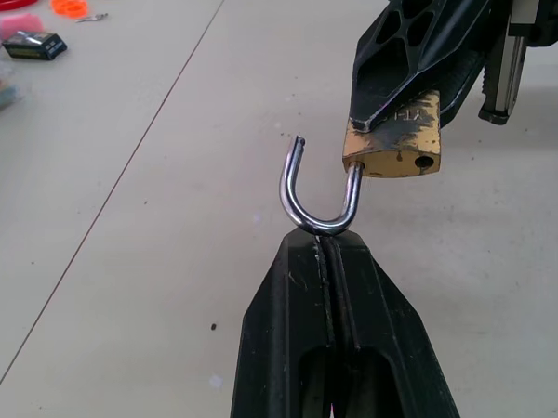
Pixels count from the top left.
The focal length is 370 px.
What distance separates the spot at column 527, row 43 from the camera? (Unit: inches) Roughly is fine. The camera is 4 inches from the spot at column 527, row 43.
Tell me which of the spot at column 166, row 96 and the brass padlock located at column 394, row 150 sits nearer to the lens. That would be the brass padlock located at column 394, row 150.
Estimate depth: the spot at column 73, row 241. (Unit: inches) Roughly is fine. 9 inches.
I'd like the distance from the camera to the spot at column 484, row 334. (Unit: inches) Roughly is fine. It's 7 inches away.
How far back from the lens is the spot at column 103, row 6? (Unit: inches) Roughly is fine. I'd say 18 inches.
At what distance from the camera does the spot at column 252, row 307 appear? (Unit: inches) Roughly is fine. It's roughly 3 inches from the lens.
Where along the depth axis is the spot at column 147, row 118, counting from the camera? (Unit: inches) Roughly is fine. 12 inches, roughly.
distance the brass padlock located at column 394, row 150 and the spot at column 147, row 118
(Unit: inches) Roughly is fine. approx 10 inches
